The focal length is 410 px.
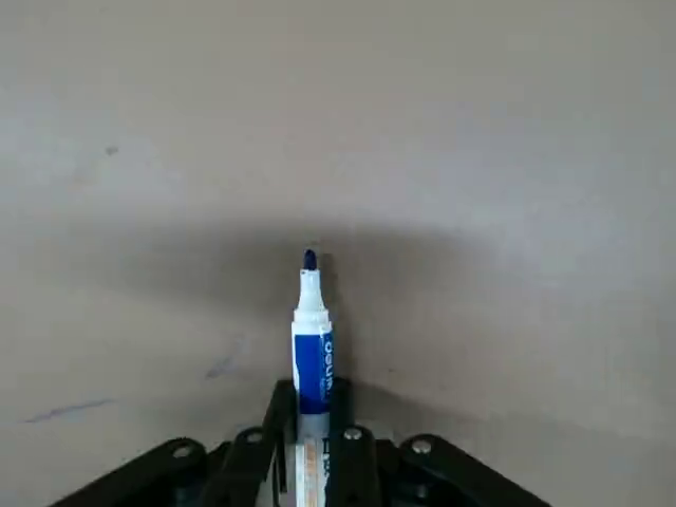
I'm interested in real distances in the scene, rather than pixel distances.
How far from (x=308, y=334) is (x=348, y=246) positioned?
3.8 centimetres

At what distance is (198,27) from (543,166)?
0.14m

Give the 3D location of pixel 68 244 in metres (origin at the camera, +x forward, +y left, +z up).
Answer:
(0.174, 0.116, 0.005)

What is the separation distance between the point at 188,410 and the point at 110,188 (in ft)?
0.32

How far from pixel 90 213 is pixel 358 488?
156mm

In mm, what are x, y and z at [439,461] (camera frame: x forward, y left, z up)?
(96, -24, -49)

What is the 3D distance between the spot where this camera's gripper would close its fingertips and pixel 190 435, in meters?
0.06

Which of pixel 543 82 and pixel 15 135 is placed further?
pixel 15 135

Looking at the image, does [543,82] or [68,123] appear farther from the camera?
[68,123]

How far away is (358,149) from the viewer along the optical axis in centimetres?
15.4

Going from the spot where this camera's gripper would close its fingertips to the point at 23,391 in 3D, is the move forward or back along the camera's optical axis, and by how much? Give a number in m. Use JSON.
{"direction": "forward", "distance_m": 0.023}

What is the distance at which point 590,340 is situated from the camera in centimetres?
14.3

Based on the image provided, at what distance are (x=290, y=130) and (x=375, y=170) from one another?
0.04 m

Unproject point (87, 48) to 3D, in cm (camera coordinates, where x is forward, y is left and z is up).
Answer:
(17.0, 10.6, 8.7)

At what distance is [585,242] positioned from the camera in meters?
0.14

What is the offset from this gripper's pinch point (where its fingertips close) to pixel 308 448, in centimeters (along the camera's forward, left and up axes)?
(-1.7, 0.2, -1.1)

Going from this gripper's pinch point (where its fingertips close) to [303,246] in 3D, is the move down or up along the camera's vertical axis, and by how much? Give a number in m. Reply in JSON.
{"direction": "up", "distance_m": 0.058}

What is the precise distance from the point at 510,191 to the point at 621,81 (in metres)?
0.05

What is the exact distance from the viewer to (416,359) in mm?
153

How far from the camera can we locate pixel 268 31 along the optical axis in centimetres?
15.8

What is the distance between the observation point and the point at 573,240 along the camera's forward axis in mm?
143

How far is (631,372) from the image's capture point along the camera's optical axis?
142 mm

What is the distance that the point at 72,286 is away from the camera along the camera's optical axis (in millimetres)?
174

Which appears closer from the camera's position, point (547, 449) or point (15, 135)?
point (547, 449)

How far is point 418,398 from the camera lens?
153mm
